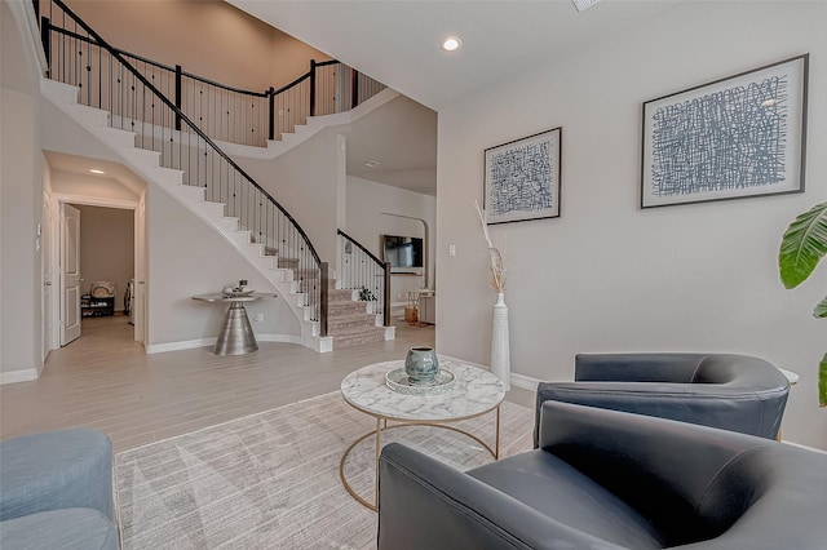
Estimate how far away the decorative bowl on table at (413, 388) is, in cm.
174.7
